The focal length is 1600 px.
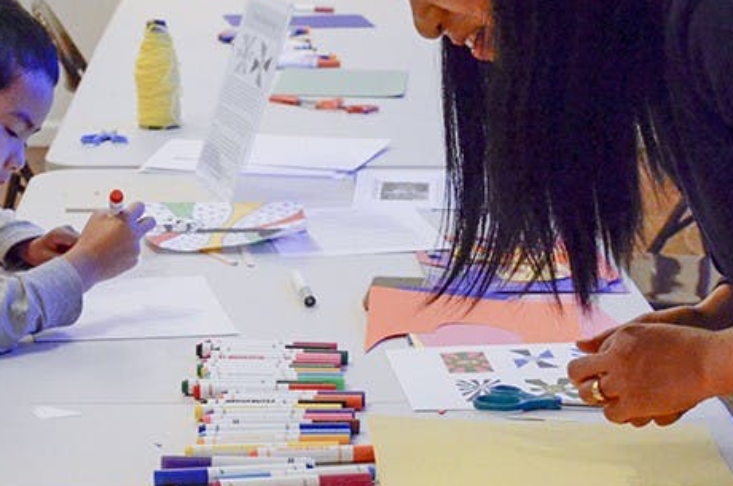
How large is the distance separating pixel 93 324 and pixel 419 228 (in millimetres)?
542

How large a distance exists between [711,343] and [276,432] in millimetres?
435

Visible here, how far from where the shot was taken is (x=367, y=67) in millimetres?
3130

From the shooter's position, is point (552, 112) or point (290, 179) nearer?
point (552, 112)

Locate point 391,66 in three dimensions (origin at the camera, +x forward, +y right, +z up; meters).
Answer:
(3.14, 0.05, 0.35)

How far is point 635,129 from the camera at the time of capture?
1.27 meters

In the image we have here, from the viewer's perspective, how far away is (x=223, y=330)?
5.86 feet

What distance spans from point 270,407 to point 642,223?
0.40m

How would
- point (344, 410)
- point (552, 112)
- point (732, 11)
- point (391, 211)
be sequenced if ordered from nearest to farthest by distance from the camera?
point (732, 11), point (552, 112), point (344, 410), point (391, 211)

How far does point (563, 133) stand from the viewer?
4.06 ft

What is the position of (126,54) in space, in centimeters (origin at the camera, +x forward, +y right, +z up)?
(325, -49, 38)

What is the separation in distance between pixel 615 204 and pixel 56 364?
0.68 metres

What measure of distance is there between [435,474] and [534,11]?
17.3 inches

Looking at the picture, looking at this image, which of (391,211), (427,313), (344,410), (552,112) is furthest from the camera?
(391,211)

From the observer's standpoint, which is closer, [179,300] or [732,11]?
[732,11]

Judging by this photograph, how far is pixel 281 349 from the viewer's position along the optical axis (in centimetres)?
169

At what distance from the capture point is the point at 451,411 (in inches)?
61.7

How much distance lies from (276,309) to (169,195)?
20.6 inches

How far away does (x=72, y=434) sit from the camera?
4.92 feet

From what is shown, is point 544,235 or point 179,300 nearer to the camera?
point 544,235

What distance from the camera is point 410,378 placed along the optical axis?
1.65 meters

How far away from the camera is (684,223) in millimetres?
3134

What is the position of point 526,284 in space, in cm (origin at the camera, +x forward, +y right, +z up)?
(188, 19, -5)
